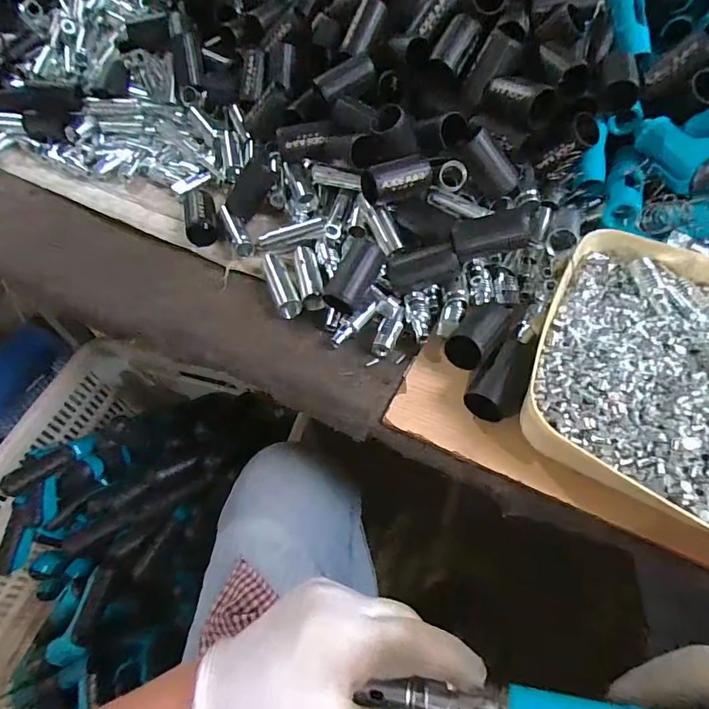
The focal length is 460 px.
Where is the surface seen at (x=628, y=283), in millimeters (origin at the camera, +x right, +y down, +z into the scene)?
(237, -62, 397)

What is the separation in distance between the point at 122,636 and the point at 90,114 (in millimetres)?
710

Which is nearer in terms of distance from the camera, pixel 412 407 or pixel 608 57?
pixel 412 407

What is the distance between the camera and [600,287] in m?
0.398

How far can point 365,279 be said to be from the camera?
0.401 m

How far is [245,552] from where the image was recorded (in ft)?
1.446

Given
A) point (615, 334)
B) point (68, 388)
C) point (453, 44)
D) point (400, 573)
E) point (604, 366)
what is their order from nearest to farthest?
1. point (604, 366)
2. point (615, 334)
3. point (453, 44)
4. point (68, 388)
5. point (400, 573)

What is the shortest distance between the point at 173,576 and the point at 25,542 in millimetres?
272

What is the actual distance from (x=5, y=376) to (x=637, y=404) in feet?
4.004

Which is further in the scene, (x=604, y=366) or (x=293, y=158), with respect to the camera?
(x=293, y=158)

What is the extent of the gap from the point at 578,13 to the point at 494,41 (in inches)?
3.65

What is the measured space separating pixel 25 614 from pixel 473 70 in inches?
39.46

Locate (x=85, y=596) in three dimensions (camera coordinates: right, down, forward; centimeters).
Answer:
(-37.4, 33.7, 63.9)

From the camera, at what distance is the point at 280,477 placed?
19.02 inches

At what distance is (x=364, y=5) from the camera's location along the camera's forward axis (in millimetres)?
481

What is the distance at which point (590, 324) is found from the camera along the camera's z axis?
0.374 metres

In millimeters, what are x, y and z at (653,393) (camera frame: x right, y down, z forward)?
(211, 28, 325)

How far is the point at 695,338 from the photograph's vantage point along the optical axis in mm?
371

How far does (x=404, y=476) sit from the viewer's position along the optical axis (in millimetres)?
883

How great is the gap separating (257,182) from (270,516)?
0.368m

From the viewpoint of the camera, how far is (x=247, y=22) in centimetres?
60.0

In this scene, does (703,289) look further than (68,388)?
No

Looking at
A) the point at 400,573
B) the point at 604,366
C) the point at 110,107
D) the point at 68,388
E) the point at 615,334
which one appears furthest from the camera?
the point at 400,573
